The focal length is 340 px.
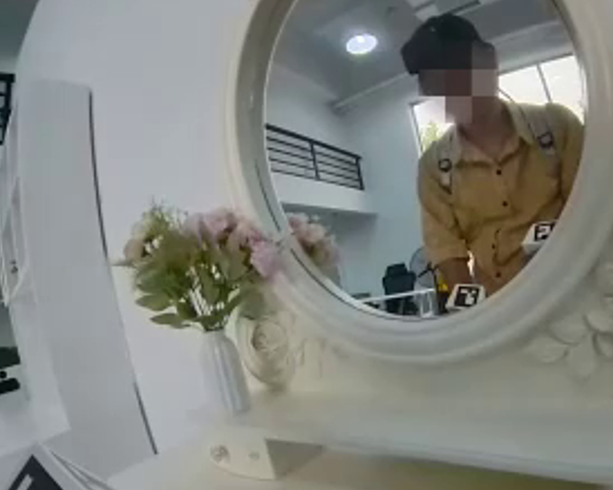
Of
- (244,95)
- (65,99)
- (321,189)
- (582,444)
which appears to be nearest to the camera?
(582,444)

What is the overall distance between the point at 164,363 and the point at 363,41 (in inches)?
32.92

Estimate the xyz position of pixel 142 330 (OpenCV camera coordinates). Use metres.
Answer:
(-0.478, 0.227, 0.902)

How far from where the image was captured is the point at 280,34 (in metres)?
0.534

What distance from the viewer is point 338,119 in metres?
0.468

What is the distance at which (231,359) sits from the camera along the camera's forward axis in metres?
0.458

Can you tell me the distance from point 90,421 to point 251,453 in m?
0.785

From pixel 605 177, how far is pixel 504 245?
118 mm

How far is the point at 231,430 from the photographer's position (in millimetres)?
400

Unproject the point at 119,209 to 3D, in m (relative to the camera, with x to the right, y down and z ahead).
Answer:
(-0.540, -0.122, 0.944)

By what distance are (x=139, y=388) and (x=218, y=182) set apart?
0.782m

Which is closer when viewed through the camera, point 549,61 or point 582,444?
point 582,444

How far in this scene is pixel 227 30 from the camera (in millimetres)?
579

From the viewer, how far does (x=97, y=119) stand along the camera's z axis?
1.062m

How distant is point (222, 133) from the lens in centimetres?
58.4

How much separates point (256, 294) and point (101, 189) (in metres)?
0.821

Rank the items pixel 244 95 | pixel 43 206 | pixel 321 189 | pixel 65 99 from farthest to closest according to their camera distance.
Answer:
pixel 65 99, pixel 43 206, pixel 244 95, pixel 321 189

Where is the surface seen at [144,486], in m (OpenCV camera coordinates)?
(-0.271, 0.369, 0.419)

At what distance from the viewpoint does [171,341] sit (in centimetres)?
78.6

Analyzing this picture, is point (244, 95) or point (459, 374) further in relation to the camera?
point (244, 95)

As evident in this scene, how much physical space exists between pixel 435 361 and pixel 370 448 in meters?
0.126

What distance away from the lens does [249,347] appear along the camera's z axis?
53.5 centimetres

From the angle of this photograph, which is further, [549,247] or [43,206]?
[43,206]
